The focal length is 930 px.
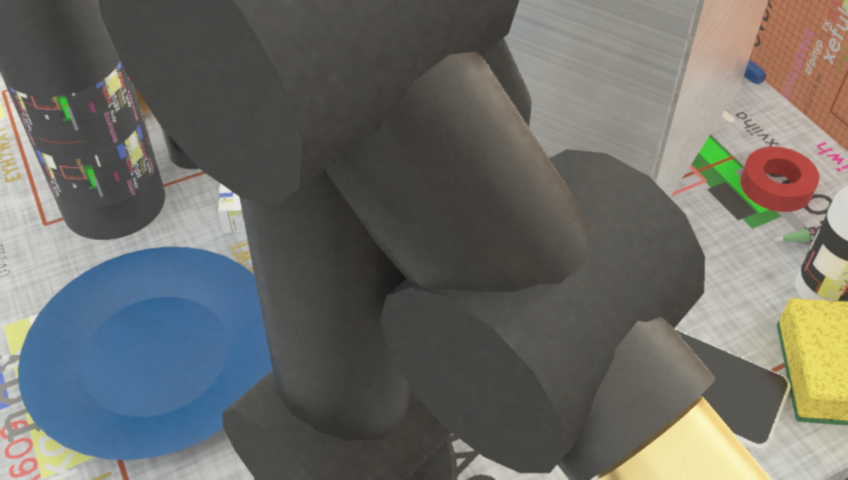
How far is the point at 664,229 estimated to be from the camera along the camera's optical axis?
0.397 meters

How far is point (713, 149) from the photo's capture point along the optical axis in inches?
33.53

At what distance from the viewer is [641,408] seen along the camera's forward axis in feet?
1.214

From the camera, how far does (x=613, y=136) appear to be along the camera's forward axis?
2.304 ft

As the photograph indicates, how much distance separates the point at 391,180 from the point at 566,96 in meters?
0.400

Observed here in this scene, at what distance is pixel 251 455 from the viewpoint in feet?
1.769

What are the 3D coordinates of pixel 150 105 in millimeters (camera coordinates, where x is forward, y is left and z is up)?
(340, 100, 49)

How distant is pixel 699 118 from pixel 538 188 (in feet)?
1.521

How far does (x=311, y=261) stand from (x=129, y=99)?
395 millimetres

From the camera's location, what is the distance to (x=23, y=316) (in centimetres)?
72.5

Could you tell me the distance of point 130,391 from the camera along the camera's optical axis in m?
0.676

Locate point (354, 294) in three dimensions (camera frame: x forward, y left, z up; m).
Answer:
(0.399, 0.030, -0.023)

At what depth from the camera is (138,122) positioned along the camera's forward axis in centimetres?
73.3

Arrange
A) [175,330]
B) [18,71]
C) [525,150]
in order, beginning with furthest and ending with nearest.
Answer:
[175,330]
[18,71]
[525,150]

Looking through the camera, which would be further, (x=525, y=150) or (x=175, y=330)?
(x=175, y=330)

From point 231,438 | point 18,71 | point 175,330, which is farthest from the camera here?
point 175,330

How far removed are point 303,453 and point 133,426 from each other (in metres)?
0.221

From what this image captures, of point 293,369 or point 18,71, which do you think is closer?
point 293,369

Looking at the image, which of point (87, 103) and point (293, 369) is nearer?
point (293, 369)

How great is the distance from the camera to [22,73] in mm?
647

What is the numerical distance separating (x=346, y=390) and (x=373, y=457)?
6.5 cm

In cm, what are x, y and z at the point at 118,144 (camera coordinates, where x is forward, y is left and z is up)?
(71.7, 23.6, 7.4)

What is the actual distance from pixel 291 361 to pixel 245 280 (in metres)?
0.292
